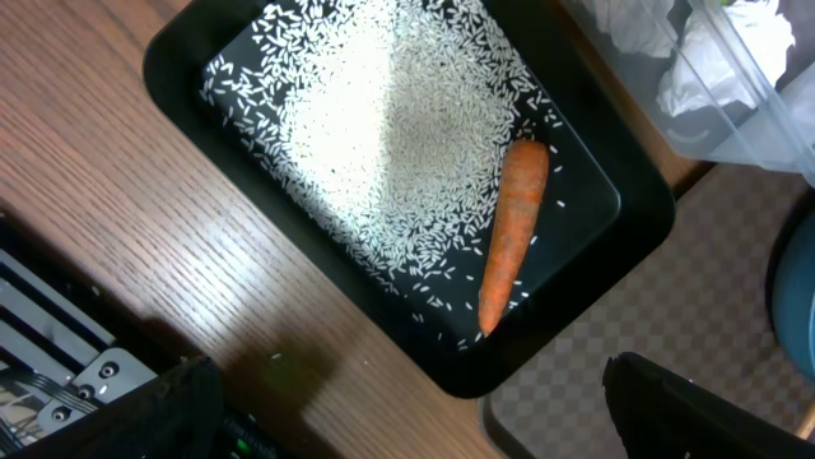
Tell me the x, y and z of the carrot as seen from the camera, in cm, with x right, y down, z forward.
[6.9, -3.4, 24.8]

